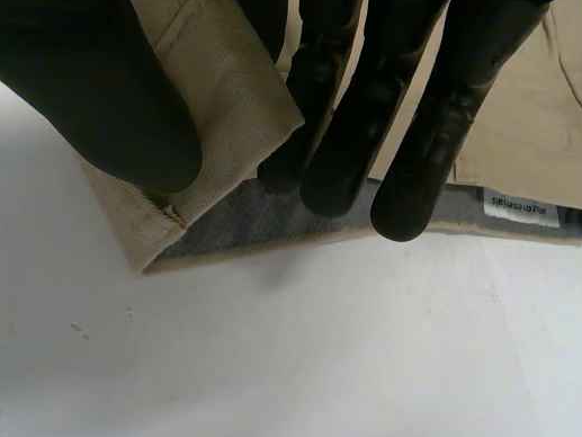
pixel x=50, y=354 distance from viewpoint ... 13.2 cm
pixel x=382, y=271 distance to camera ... 20.3 cm
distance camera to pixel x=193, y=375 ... 15.1 cm
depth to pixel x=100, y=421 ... 13.4 cm
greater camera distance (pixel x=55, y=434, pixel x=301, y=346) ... Pixel x=301, y=346
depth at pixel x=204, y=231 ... 16.6 cm
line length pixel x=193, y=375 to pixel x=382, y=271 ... 9.6 cm
